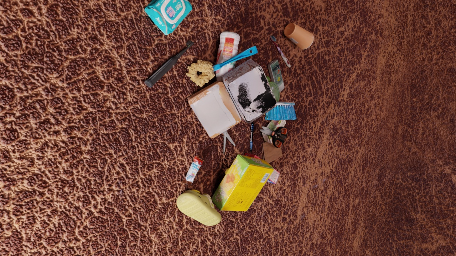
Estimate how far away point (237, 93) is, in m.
1.055
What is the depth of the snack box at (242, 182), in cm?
121.4
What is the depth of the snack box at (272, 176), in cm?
134.9
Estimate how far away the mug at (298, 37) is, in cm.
138.6
